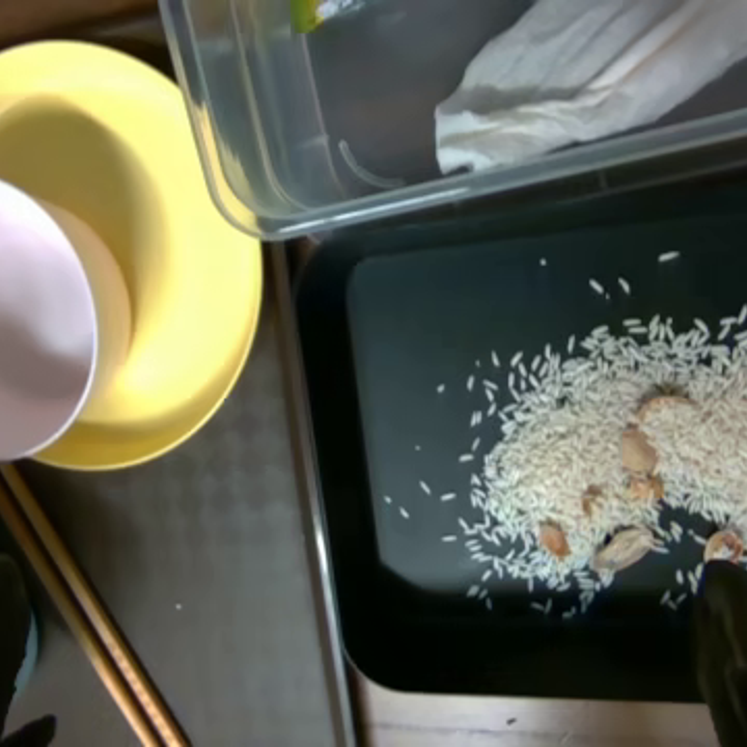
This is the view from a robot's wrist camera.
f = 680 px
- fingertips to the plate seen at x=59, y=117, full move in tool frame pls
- Left 134 mm; up 50 mm; forward 251 mm.
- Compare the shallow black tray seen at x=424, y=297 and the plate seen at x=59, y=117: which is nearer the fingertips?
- The shallow black tray.
